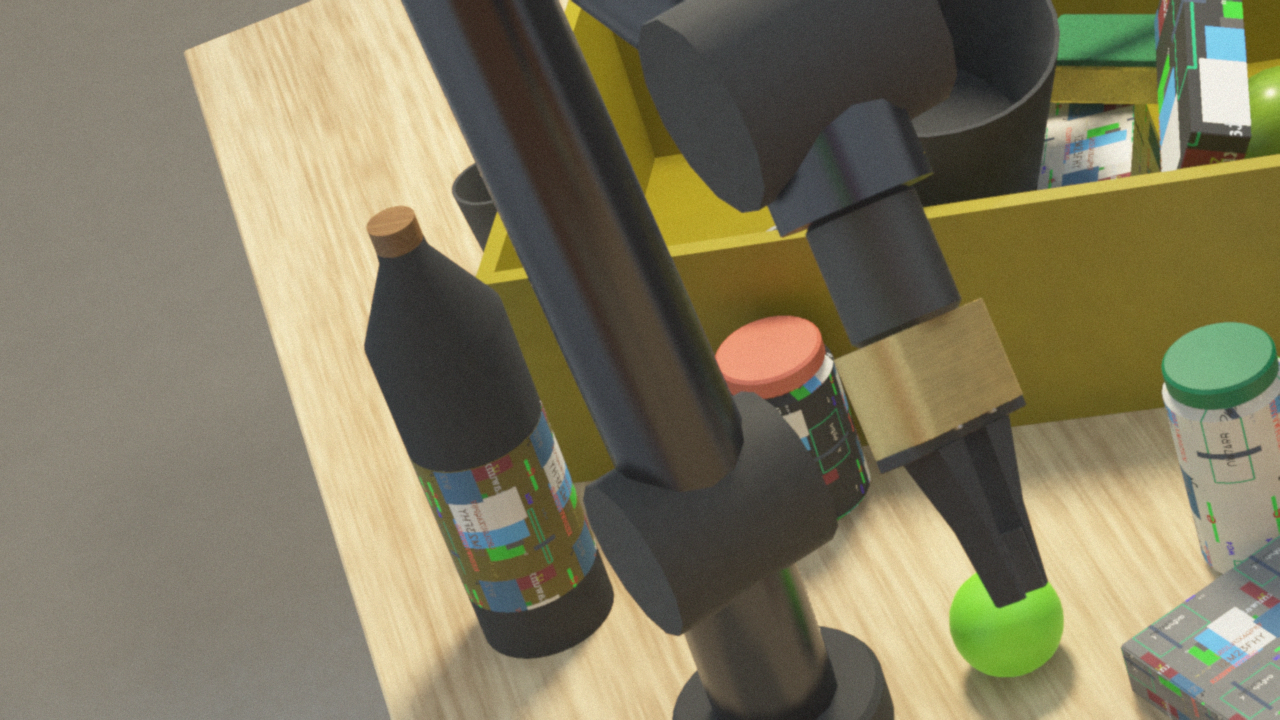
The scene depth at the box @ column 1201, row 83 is 194 cm.
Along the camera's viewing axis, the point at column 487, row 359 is 188 cm out.
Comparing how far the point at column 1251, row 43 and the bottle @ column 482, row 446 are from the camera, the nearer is the bottle @ column 482, row 446.
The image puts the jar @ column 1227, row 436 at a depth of 179 cm.
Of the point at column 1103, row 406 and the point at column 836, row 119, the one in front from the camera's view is the point at column 836, row 119.
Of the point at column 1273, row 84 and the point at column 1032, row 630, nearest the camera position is the point at column 1032, row 630.
